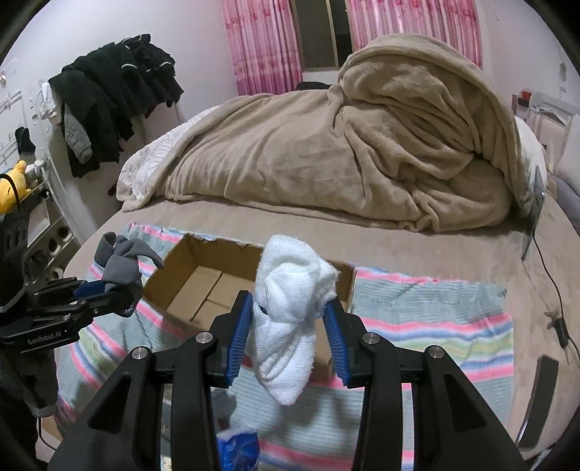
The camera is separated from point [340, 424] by 16.1 centimetres.
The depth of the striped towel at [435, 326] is 22.5 centimetres.
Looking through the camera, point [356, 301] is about 28.1 centimetres away.
